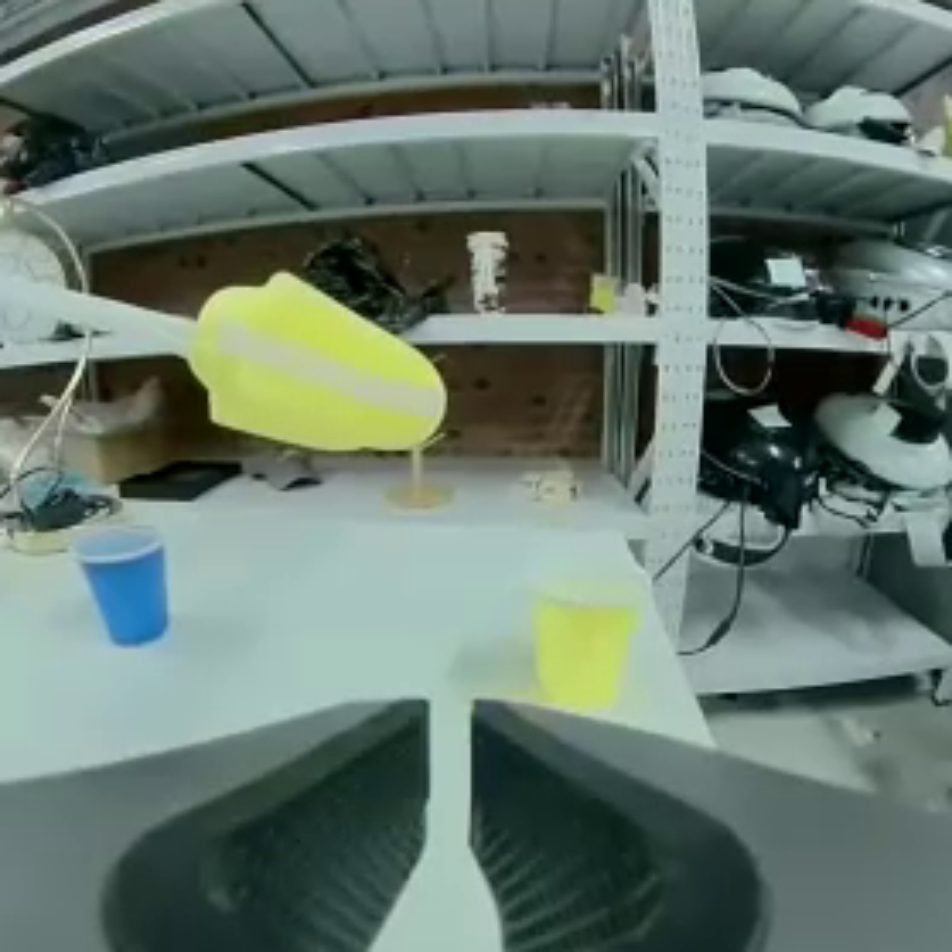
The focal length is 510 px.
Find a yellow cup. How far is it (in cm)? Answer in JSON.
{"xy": [581, 619], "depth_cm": 27.1}
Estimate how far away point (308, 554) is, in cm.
51.8
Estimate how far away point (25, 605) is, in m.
0.380
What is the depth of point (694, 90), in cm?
88.2
